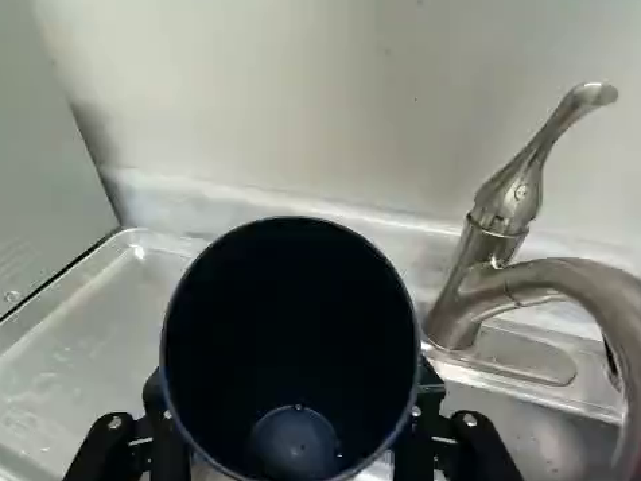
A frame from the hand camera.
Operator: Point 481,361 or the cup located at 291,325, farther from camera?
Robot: Point 481,361
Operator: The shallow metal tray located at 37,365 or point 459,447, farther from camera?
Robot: The shallow metal tray located at 37,365
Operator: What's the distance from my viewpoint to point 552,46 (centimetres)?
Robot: 30.4 centimetres
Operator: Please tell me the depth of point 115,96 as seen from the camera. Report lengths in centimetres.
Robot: 42.5 centimetres
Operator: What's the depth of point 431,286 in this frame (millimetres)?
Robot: 432 millimetres
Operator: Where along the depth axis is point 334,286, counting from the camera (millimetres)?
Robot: 151 millimetres
